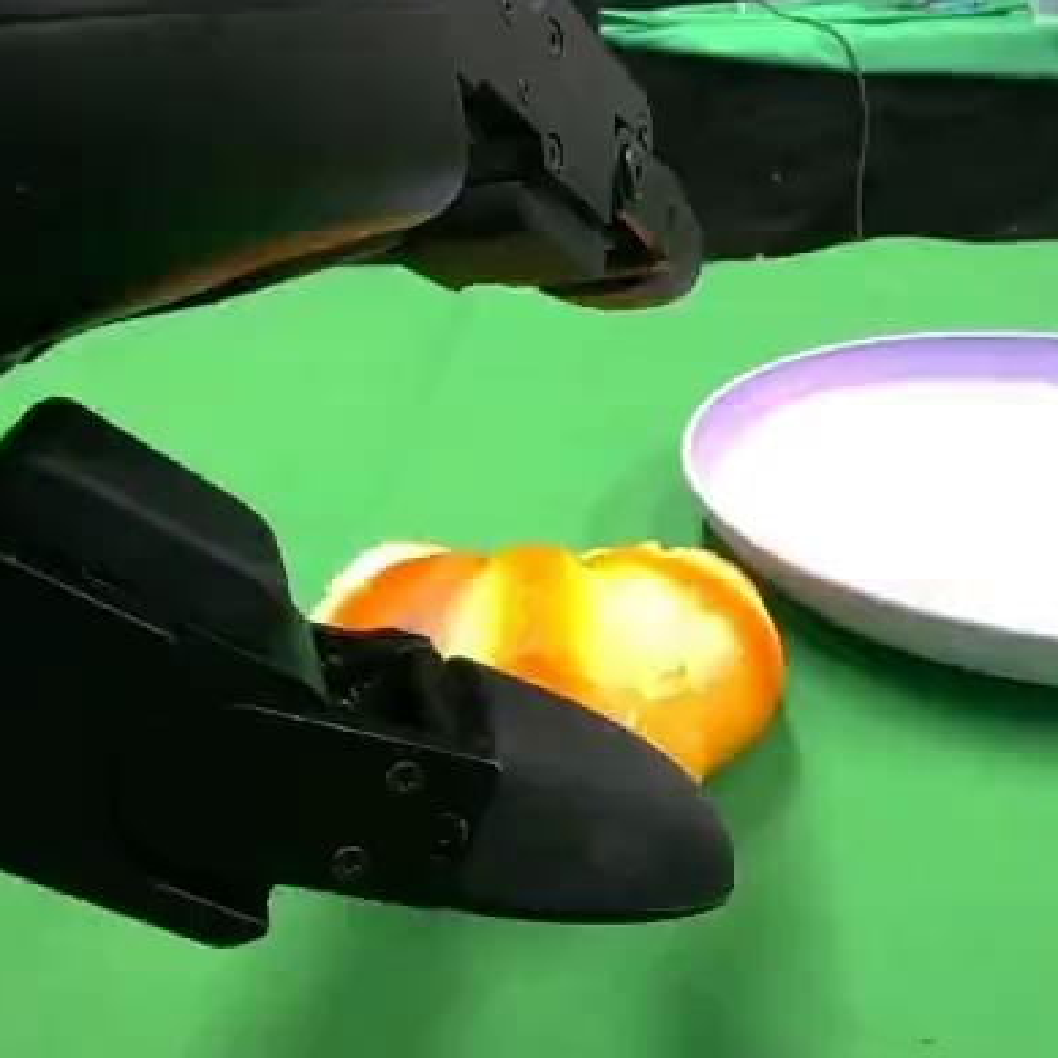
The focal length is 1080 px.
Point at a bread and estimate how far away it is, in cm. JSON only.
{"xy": [610, 635], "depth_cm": 20.1}
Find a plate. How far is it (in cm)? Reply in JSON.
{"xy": [1045, 507], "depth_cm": 31.5}
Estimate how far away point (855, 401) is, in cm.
37.5
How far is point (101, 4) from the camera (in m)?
0.063
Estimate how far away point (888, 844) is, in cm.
20.6
